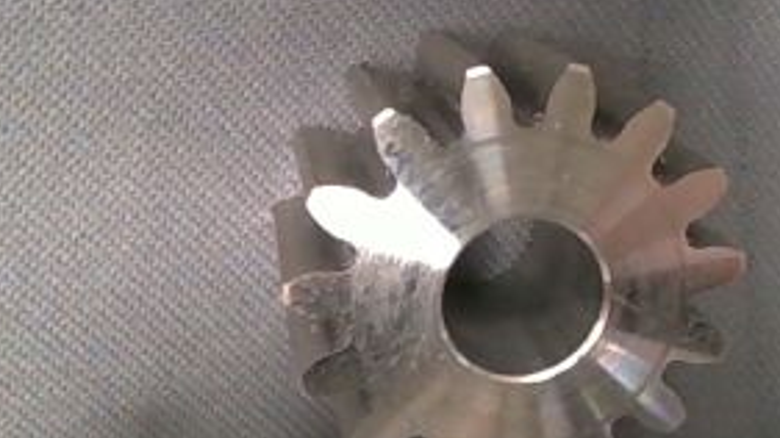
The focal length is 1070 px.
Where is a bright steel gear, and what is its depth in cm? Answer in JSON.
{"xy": [492, 275], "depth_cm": 11.1}
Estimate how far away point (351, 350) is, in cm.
10.3
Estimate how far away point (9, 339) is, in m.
0.119
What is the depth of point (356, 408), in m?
0.106
